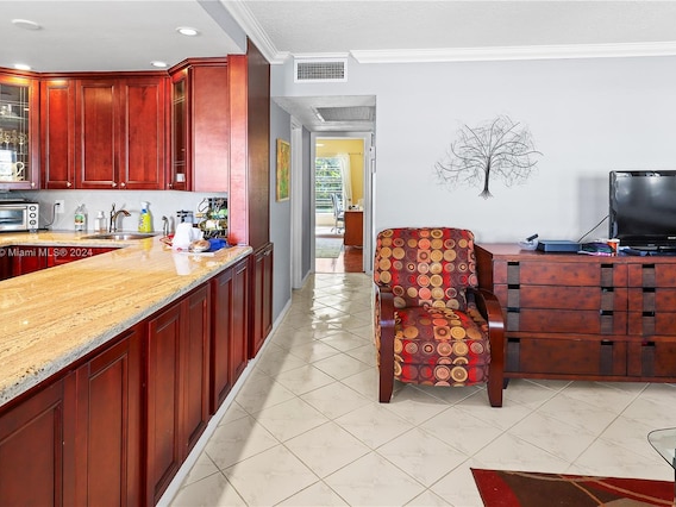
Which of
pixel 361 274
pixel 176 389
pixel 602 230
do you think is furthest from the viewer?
pixel 361 274

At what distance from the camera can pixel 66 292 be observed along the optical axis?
1.90 metres

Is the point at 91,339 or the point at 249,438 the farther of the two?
the point at 249,438

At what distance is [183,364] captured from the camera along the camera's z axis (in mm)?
2165

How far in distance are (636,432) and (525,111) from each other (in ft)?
8.07

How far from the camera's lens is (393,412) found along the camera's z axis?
3.04 meters

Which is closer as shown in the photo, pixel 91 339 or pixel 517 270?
pixel 91 339

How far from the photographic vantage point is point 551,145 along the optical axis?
13.5 ft

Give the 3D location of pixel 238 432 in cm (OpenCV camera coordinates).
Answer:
(-53, 95, 271)

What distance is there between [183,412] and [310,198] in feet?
17.9

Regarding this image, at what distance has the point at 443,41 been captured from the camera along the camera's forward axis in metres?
3.85

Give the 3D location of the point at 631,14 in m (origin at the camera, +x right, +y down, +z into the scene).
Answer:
(1.84, -1.50, 3.31)

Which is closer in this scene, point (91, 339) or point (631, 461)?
point (91, 339)

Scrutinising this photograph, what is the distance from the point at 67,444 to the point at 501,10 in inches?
127

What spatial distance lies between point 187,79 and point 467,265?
7.91 feet

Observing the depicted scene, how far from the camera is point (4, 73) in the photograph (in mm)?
3952

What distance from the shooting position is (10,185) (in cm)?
408

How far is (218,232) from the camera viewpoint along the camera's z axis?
384cm

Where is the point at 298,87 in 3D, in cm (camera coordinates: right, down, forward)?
(-33, -139, 430)

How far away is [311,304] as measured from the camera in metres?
5.81

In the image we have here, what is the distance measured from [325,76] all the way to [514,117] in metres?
1.55

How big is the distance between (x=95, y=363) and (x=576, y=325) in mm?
3004

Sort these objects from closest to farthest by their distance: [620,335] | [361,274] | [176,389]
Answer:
[176,389]
[620,335]
[361,274]
